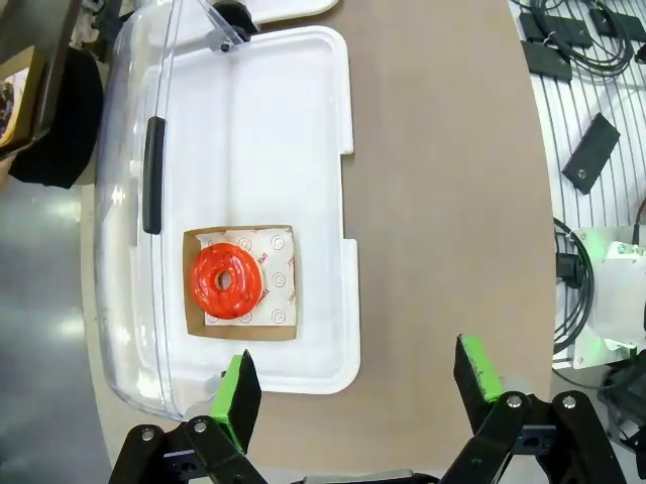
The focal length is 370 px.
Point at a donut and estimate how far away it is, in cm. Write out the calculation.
Position in the image: (225, 272)
Endpoints: (226, 243), (226, 319)
Size in the image = 319 - 243 = 76 px
Physical size ≈ 8.9 cm
Distance = focal length * physical size / size in the image = 370 * 8.9 / 76 = 43.3 cm
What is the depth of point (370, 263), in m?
0.42
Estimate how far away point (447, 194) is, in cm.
40.9
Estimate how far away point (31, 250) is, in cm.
167.3
